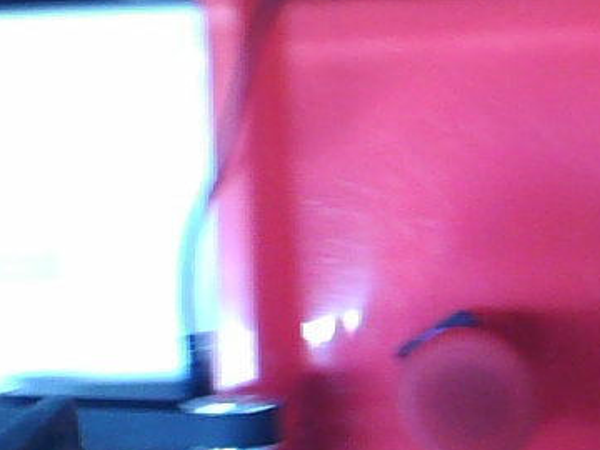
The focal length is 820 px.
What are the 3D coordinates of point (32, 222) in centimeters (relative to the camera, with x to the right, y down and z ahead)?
(-9.8, -0.1, 31.0)

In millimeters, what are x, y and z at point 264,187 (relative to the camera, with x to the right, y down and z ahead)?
(-12, -13, 276)

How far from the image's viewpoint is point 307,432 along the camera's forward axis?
11.30 inches

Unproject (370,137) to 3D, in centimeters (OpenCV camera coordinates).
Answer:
(2.5, -3.1, 29.2)

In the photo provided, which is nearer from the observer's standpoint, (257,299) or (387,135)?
(257,299)

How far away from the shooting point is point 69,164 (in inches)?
12.19

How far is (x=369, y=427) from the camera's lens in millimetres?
287

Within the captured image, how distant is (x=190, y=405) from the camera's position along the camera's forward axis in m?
0.235

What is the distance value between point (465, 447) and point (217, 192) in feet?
0.378

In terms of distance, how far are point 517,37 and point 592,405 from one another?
13.1 cm

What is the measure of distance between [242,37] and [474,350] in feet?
0.428

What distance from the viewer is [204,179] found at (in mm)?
302

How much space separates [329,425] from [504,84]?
0.135 meters

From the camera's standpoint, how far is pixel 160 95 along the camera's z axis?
0.306m

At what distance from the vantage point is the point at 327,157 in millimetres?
294

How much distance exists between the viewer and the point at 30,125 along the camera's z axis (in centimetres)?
31.2

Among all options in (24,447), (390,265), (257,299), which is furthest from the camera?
(390,265)

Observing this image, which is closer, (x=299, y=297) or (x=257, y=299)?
(x=257, y=299)

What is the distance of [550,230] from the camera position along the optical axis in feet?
0.926

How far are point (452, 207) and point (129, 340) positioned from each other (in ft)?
0.415

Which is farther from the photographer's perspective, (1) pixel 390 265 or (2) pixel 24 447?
(1) pixel 390 265

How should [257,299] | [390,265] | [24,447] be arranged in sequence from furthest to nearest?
1. [390,265]
2. [257,299]
3. [24,447]

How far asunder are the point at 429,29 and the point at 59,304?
167 mm
